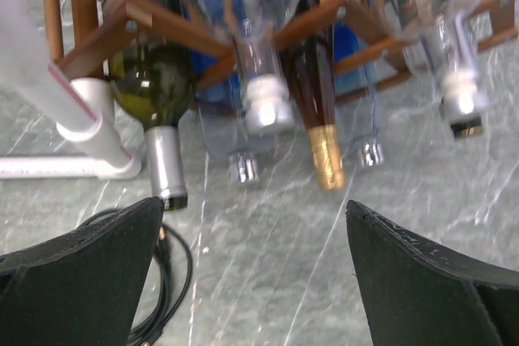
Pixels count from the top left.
### What's the forward offset of the silver cap at <244, 163> from the fingertips along the tool axis? (Unit: centimeters)
14.8 cm

### What lateral offset do the fingertips have to make up to be aligned with the wine rack at <136, 17>? (Unit: centimeters)
Left by 8.2 cm

### How far does the hand need to go straight ahead to be even with the white pipe at <46, 166>? (Unit: centimeters)
15.7 cm

### tcp to the wine rack at <136, 17> along the approach axis, how far
(Unit: centimeters)
13.1 cm

### quick check: the silver cap at <244, 163> left or right of the tool tip
Left

### so is the white pipe at <46, 166> left of the tool tip or what
(yes/no)
Yes

